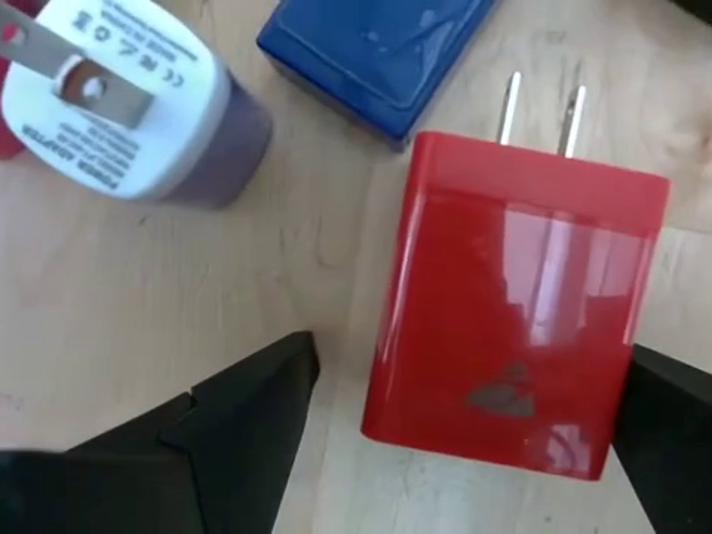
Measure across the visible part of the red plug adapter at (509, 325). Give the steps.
Physical span ~ 5.5 cm
Opposite edges: (483, 459), (544, 153)
Span in pixels = sqrt((544 - 483)**2 + (459 - 153)**2) = 312 px
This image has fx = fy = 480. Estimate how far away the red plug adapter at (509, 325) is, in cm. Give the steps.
Distance from the camera = focal length * physical span / span in pixels = 480 * 5.5 / 312 = 8.5 cm
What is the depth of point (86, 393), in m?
0.114
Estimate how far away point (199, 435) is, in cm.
6.1
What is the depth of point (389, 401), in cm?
8.6
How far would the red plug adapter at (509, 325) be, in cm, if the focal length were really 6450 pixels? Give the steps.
Distance from the camera = focal length * physical span / span in pixels = 6450 * 5.5 / 312 = 113.7 cm
